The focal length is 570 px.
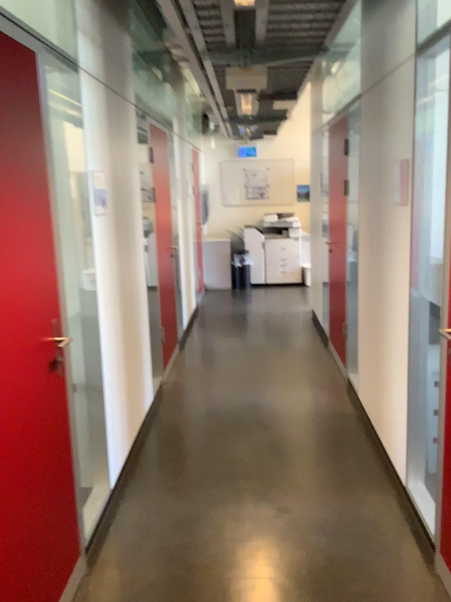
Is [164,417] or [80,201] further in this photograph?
[164,417]

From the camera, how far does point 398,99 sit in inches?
119

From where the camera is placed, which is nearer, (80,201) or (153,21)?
(80,201)

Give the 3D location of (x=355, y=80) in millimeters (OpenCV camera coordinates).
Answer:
(952, -1611, 4116)

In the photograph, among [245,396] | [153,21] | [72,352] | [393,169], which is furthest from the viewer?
[245,396]

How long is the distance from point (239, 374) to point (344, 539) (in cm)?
242

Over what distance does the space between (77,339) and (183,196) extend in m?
2.28

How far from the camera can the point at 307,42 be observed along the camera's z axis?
3029 millimetres

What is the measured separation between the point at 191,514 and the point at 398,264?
1820mm

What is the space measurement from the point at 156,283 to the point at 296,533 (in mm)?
1881

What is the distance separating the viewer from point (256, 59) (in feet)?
9.85

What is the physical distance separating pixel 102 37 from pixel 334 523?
2.84 m

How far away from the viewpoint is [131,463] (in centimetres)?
329

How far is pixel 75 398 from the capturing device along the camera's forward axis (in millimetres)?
2192

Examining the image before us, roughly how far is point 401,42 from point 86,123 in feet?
5.56

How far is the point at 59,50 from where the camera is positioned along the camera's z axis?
2.17 meters

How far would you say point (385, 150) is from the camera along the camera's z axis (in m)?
3.37

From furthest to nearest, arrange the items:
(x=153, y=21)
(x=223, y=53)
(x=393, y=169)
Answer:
(x=153, y=21) → (x=393, y=169) → (x=223, y=53)

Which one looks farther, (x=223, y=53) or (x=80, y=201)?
(x=223, y=53)

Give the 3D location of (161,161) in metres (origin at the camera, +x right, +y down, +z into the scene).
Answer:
(-0.45, -0.97, 3.96)

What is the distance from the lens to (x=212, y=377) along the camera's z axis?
4855 mm

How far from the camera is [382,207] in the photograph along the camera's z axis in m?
3.58

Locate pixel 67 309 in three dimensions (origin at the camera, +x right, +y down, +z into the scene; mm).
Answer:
(-597, 33, 2155)
